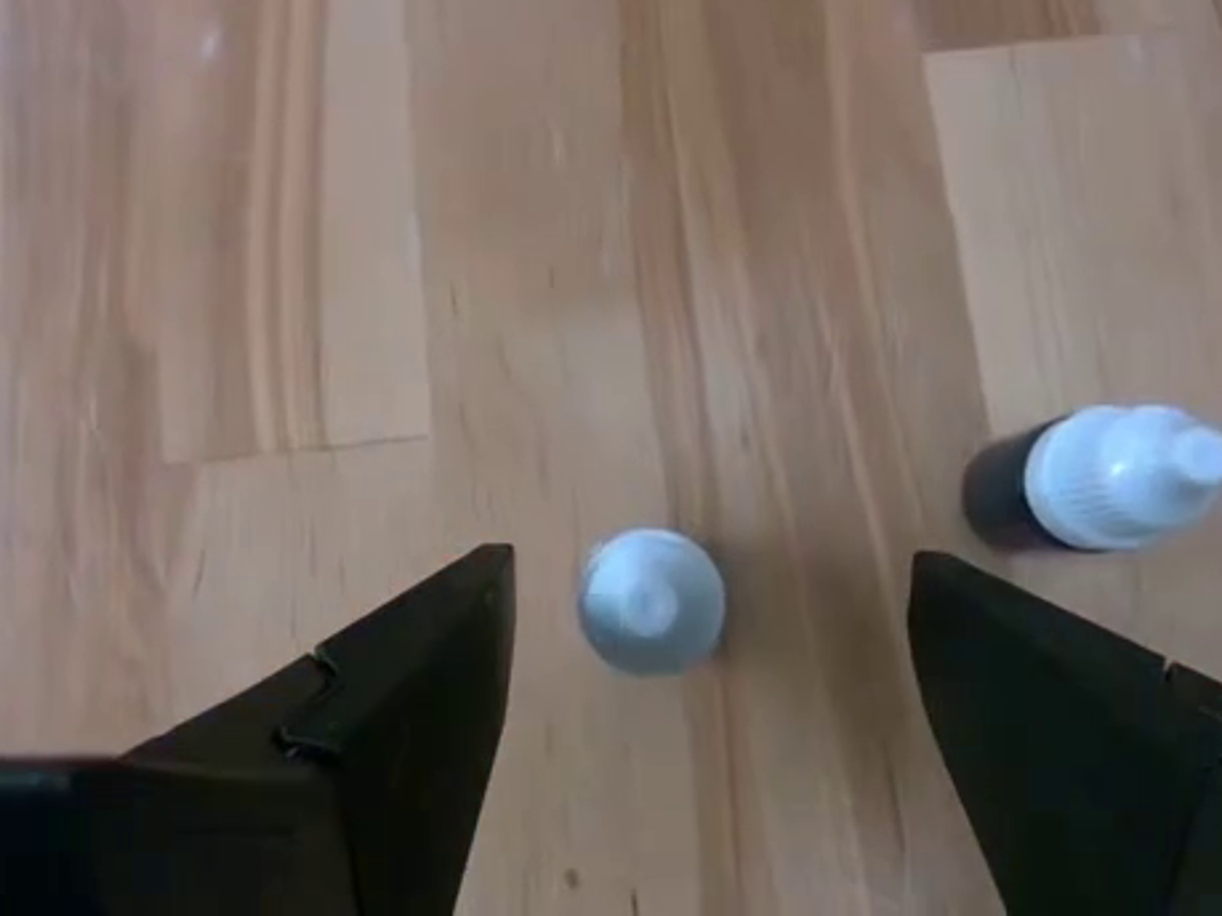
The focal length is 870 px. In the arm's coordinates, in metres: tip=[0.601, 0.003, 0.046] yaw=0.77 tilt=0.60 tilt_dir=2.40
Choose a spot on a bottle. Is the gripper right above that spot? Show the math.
Bottle: at (1108, 477)
Spot straight below the gripper: (730, 594)
Error right in the image ≈ 0.042 m
Error up in the image ≈ 0.011 m
Image right, in the arm's axes = (cos(yaw), sin(yaw)) = (cos(0.77), sin(0.77)) = (0.718, 0.696)
Image up, in the arm's axes = (-sin(yaw), cos(yaw)) = (-0.696, 0.718)
Move = error right · image right + error up · image up = 0.042 · (0.718, 0.696) + 0.011 · (-0.696, 0.718) = (0.023, 0.037) m
Target = tip + move = (0.601, 0.003) + (0.023, 0.037) = (0.624, 0.040) m
Length of the move = √(0.023² + 0.037²) = 0.044 m
Lined up (within 0.02 m)? 0.044 ≥ 0.02, so no
